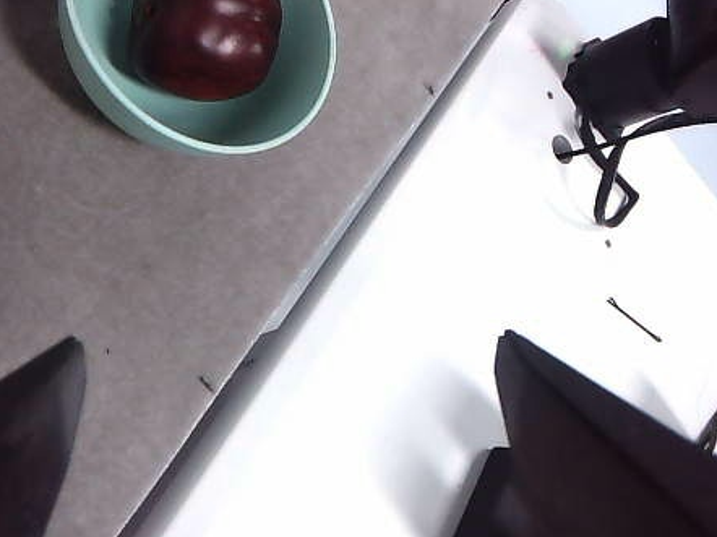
From the end effector fingertips to the plum it is 7.6 inches.
